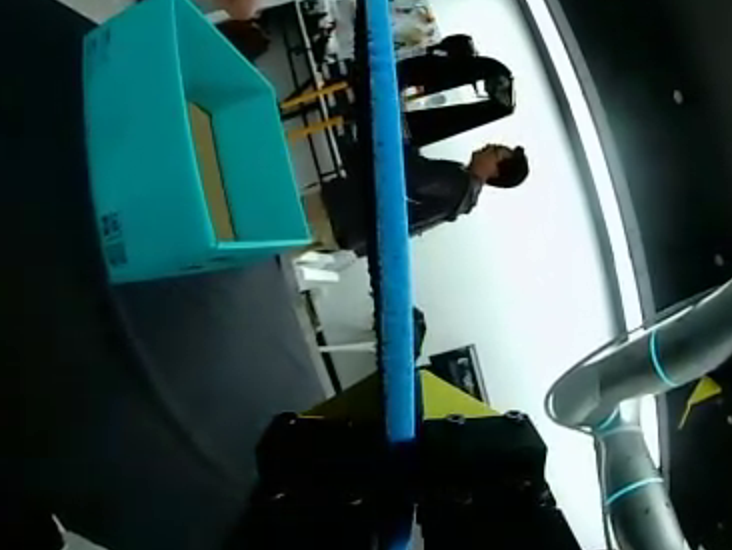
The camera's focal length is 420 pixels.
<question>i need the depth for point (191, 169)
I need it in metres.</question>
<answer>0.36</answer>
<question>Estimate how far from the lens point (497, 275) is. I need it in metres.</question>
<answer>3.19</answer>
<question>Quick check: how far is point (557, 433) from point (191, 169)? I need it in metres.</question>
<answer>3.70</answer>
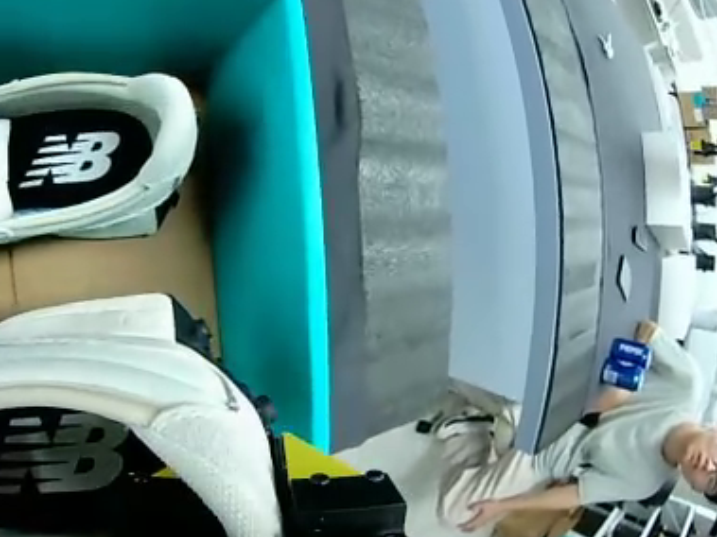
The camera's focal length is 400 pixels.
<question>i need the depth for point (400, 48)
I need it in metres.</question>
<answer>0.38</answer>
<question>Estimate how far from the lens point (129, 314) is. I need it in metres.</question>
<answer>0.12</answer>
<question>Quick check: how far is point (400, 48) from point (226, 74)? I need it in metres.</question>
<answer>0.23</answer>
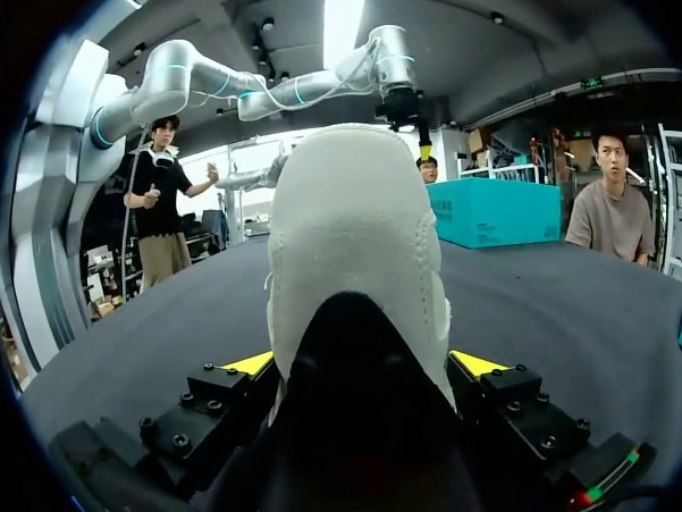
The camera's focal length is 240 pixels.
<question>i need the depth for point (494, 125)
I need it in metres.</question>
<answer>3.69</answer>
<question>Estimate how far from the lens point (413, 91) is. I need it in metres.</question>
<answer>0.46</answer>
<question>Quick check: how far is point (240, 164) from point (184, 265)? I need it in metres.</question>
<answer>1.01</answer>
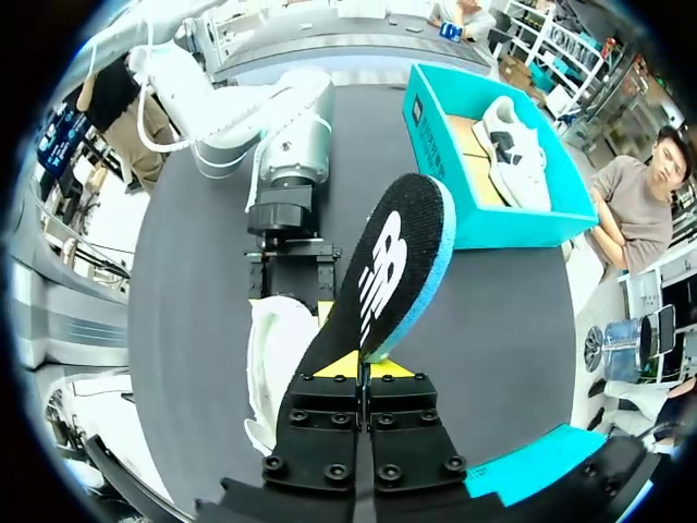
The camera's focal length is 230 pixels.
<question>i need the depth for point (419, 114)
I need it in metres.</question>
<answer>0.34</answer>
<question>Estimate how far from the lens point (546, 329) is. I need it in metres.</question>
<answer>0.32</answer>
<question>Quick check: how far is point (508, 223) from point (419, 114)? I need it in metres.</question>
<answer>0.26</answer>
